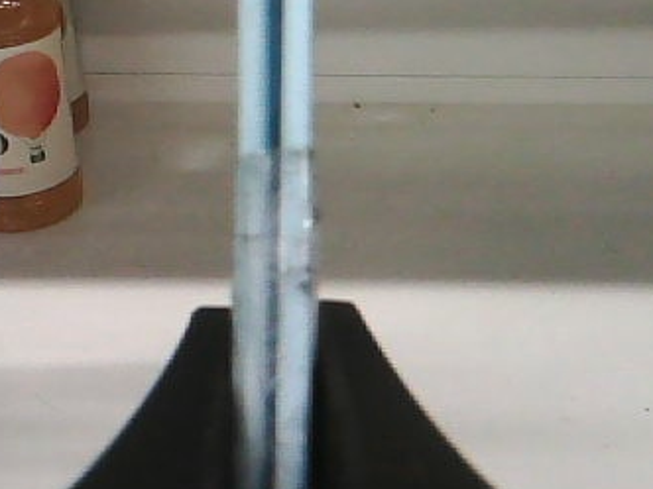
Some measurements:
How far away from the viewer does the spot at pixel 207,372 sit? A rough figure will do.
~10 cm.
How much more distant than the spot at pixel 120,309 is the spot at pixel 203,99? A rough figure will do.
~14 cm.
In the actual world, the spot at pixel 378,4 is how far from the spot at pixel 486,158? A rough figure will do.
~12 cm.
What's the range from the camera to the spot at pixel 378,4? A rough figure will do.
~60 cm.
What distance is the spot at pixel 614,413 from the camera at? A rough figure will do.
~40 cm.
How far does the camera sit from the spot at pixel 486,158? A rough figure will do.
~58 cm.
